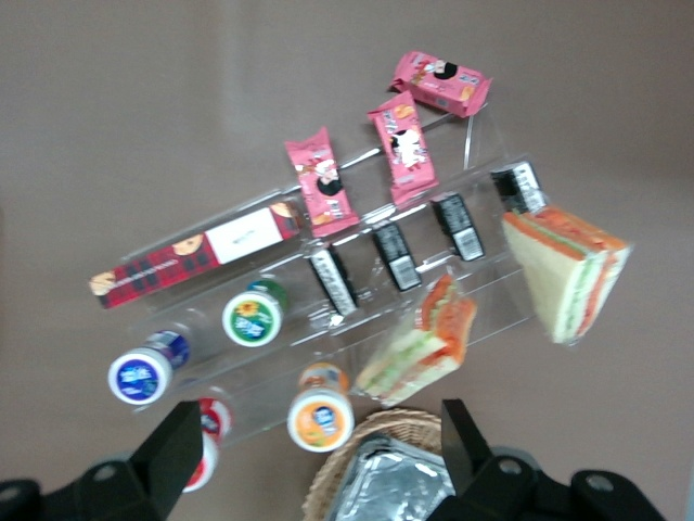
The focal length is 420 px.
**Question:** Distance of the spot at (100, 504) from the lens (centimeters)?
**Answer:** about 8.5 centimeters

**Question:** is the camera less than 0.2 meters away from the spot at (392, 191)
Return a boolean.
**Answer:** false

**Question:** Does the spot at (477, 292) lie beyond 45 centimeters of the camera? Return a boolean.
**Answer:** true

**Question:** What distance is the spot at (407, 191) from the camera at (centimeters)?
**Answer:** about 51.6 centimeters

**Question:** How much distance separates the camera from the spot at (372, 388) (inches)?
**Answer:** about 16.9 inches

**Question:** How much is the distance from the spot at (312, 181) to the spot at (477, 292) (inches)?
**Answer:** about 10.9 inches

